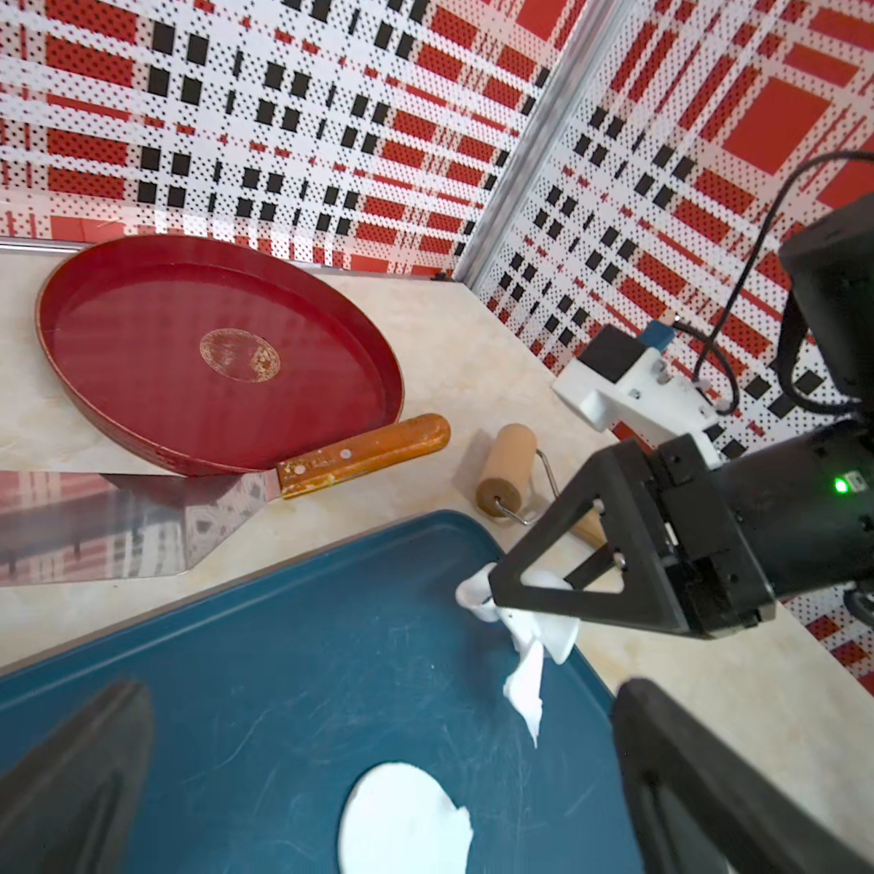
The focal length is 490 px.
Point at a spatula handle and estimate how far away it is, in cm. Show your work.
Position in the image: (414, 438)
Edges: (279, 481), (449, 426)
Apparent size = sqrt((449 - 279)**2 + (481 - 426)**2) = 179 px
Actual size ~ 11.2 cm
Distance = focal length * actual size / apparent size = 490 * 11.2 / 179 = 30.7 cm
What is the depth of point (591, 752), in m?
0.301
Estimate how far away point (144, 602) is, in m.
0.266
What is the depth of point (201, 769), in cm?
22.0
